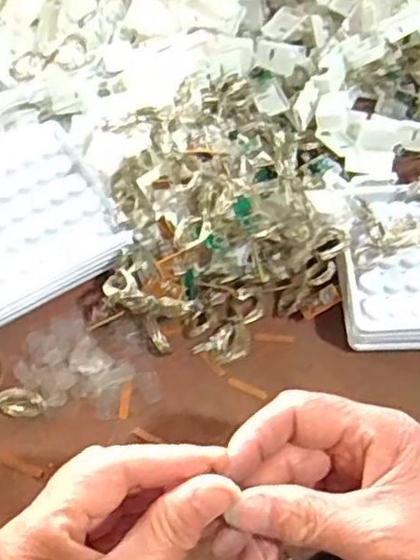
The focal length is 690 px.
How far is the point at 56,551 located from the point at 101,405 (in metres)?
0.14

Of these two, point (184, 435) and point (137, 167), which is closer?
point (184, 435)

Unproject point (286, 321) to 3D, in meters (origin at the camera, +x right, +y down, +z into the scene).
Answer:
(0.043, 0.023, 0.383)

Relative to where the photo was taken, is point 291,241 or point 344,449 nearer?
point 344,449

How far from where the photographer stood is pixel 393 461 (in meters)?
0.25

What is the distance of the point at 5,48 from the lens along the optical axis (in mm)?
448

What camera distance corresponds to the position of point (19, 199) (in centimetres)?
38.1

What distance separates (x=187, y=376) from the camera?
0.36 metres

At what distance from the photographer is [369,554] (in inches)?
9.23

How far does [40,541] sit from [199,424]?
14.6 cm

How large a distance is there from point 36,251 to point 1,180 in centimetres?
5.0

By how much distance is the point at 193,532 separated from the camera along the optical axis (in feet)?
0.76

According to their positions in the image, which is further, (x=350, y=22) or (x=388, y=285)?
(x=350, y=22)

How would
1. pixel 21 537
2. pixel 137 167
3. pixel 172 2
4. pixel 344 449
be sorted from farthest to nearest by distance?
pixel 172 2, pixel 137 167, pixel 344 449, pixel 21 537

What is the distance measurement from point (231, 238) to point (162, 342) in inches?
2.76

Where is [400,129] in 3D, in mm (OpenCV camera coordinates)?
(119, -94, 432)

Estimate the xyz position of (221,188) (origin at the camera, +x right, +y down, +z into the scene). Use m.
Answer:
(0.006, -0.049, 0.368)

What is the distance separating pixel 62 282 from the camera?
368 mm

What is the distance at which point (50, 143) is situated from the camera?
0.41m

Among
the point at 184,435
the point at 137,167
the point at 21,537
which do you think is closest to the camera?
the point at 21,537

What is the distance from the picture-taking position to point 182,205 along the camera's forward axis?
1.268 feet

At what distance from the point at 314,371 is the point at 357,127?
0.16m

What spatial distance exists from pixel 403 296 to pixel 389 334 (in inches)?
0.92
